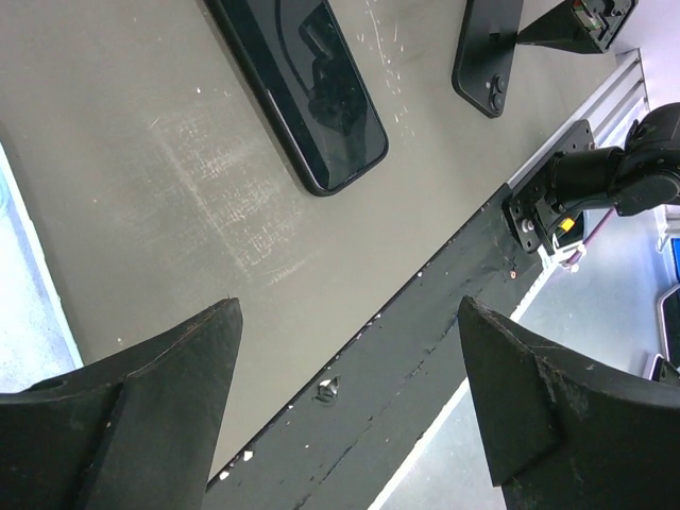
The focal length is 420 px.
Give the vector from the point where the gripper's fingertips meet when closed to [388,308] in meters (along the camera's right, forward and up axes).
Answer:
(0.032, 0.175, -0.022)

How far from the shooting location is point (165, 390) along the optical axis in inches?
3.53

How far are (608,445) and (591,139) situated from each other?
54.4 centimetres

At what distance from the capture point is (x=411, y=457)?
0.341 m

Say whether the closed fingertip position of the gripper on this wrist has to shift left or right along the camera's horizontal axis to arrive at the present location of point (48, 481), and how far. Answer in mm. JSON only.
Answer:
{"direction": "left", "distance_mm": 44}

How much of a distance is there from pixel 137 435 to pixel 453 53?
1.229ft

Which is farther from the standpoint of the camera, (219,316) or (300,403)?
(300,403)

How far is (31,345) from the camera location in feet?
0.627

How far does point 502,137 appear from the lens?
16.06 inches

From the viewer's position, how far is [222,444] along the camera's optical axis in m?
0.249

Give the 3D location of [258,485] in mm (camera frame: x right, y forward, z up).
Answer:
(-55, 262, -146)

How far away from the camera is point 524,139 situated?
432 mm

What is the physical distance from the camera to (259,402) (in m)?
0.263

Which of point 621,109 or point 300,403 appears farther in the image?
point 621,109

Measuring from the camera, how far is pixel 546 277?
46.5 centimetres

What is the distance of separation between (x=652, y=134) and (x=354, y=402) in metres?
0.340

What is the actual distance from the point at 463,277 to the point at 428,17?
223 millimetres

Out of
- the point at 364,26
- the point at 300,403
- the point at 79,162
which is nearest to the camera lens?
the point at 79,162

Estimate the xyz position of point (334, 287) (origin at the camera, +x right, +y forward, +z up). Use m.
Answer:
(-0.008, 0.294, -0.022)

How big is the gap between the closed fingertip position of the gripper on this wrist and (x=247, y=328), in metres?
0.126

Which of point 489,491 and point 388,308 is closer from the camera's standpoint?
point 388,308

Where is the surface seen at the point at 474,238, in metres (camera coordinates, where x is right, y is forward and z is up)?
(0.120, 0.386, 0.016)

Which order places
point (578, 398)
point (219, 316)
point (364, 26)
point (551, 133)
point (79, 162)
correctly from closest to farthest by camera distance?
point (578, 398) → point (219, 316) → point (79, 162) → point (364, 26) → point (551, 133)

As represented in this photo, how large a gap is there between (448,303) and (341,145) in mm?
172

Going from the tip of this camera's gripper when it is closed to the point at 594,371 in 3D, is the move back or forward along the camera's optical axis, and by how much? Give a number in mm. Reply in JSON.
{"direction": "back", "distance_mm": 67}

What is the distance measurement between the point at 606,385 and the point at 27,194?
0.230m

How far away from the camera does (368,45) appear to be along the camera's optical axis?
0.993 ft
